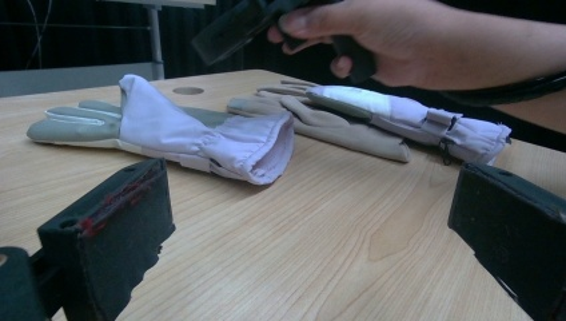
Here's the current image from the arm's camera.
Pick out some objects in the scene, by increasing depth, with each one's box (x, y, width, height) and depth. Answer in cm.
white and gray glove: [27, 75, 267, 110]; 22.6 cm
white and gray glove: [306, 86, 205, 79]; 30.8 cm
beige glove: [228, 82, 182, 80]; 36.2 cm

